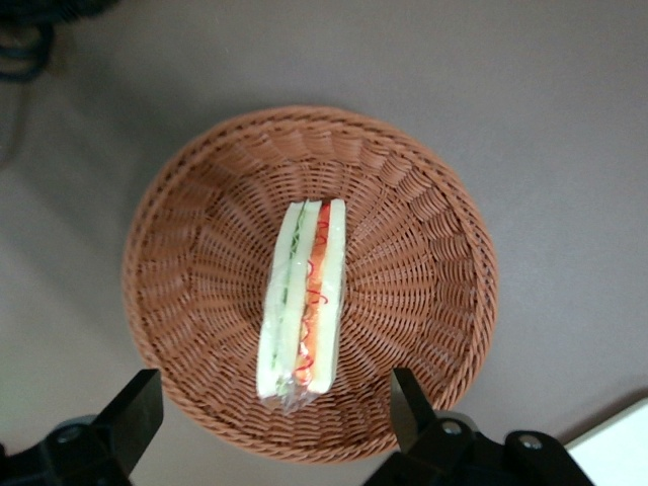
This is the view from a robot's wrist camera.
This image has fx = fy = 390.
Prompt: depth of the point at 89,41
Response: 328mm.

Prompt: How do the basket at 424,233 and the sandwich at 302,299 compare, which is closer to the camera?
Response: The sandwich.

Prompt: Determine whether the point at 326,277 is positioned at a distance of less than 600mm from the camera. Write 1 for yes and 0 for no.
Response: 1

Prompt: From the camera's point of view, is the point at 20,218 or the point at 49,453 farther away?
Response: The point at 20,218.

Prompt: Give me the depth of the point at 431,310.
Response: 347mm.

